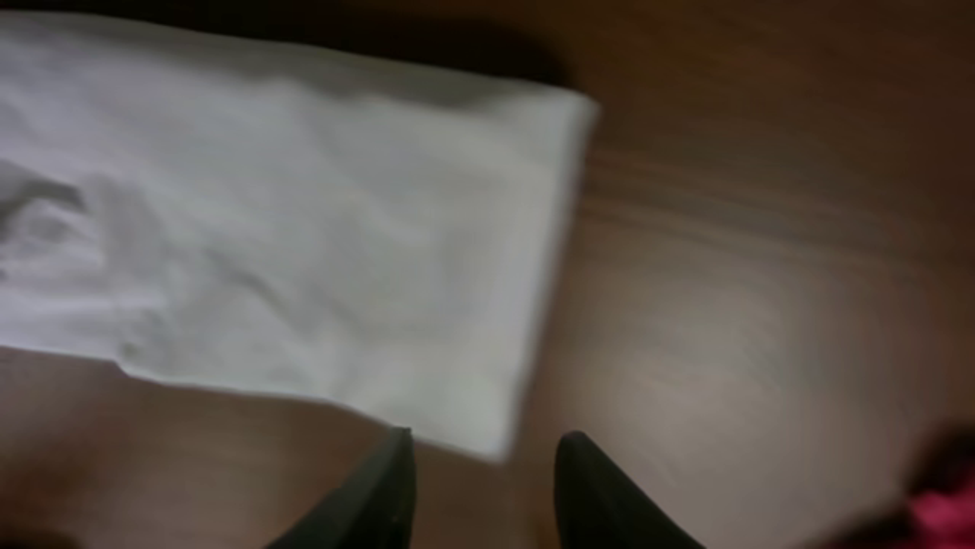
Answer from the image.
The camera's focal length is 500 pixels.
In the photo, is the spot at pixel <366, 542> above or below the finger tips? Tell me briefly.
The spot at pixel <366, 542> appears below the finger tips in the photo.
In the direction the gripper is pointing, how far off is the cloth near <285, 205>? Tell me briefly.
About 5.0 in, forward only.
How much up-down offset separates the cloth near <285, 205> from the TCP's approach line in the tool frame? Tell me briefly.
About 0.4 in up.
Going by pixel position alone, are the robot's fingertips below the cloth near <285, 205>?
Yes.
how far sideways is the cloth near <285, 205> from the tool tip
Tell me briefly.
Roughly 3.3 in to the left for the cloth near <285, 205>.
